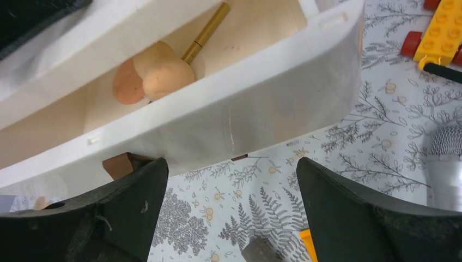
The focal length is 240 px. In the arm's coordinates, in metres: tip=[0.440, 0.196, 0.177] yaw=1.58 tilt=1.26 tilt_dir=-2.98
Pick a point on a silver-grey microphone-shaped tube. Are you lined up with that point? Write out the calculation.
Silver-grey microphone-shaped tube: pixel (445, 154)
Where the gripper would land if lowered vertically: (294, 190)
Offset right in the picture ≈ 0.143 m
Offset up in the picture ≈ 0.018 m
Picture right, in the arm's axes = (cos(yaw), sin(yaw)) = (cos(1.58), sin(1.58)) = (-0.009, 1.000)
Picture up, in the arm's axes = (-sin(yaw), cos(yaw)) = (-1.000, -0.009)
Move = offset right * picture right + offset up * picture up = 0.143 * (-0.009, 1.000) + 0.018 * (-1.000, -0.009) = (-0.019, 0.143) m
Goal = tip + move = (0.440, 0.196) + (-0.019, 0.143) = (0.421, 0.339) m
Distance to move = sqrt((-0.019)^2 + 0.143^2) = 0.144 m
Lined up (within 0.02 m)? 0.144 >= 0.02, so no
